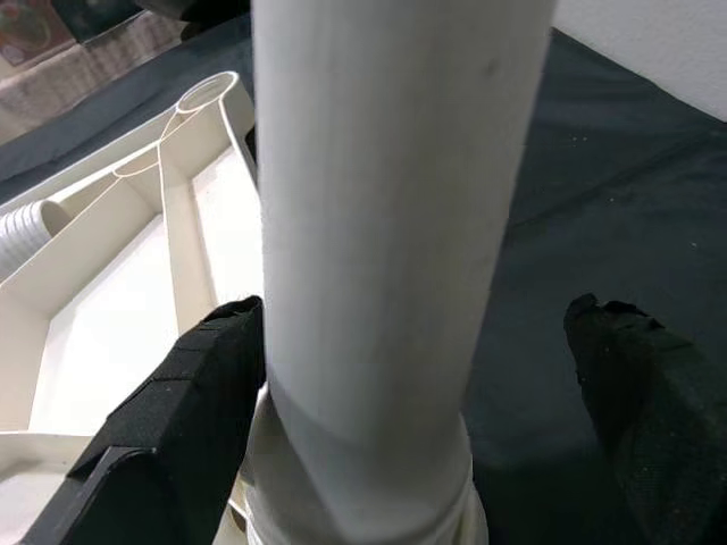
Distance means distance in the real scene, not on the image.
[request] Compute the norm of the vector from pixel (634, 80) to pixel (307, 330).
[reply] Approximately 21.7 cm.
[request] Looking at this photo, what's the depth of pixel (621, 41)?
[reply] About 23.5 cm.
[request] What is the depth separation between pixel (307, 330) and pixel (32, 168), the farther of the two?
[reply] Something like 40.4 cm.
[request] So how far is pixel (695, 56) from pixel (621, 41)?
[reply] Roughly 4.1 cm.
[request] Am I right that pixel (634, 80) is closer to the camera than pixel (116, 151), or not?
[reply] Yes
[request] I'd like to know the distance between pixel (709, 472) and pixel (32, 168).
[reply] Just about 56.9 cm.
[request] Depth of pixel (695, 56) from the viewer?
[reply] It's about 20.4 cm away.
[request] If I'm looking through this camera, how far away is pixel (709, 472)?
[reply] 6.1 cm.
